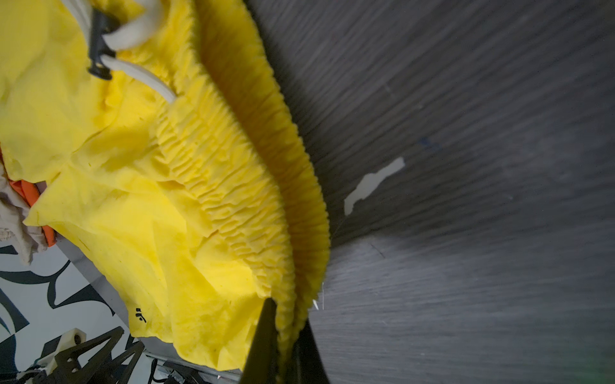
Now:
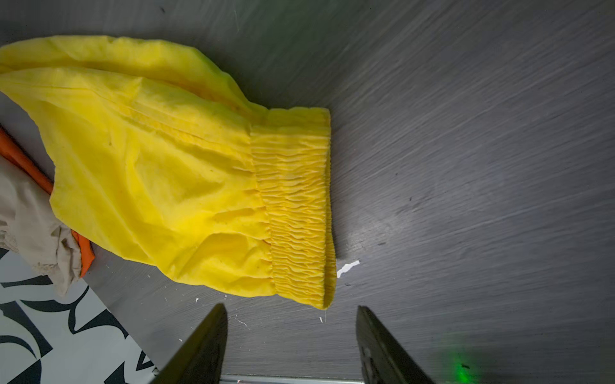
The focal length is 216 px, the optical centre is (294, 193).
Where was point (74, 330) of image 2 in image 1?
[54, 304]
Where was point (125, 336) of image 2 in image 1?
[112, 313]
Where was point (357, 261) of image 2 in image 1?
[399, 160]
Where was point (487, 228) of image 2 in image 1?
out of view
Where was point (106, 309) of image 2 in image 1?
[89, 284]
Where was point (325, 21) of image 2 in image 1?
out of view
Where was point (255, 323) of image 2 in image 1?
hidden
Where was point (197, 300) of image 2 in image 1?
hidden
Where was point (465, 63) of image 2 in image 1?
out of view
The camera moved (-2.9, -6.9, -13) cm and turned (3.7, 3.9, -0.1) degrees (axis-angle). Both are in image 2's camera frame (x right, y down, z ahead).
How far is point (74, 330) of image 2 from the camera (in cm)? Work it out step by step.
Match in image 1: (54, 304)
Lens distortion: small, but non-square pixels can throw off triangulation
Estimated depth ≈ 65.4 cm
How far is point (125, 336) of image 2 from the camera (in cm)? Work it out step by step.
Match in image 1: (112, 313)
Lens distortion: small, but non-square pixels can throw off triangulation
Estimated depth ≈ 72.6 cm
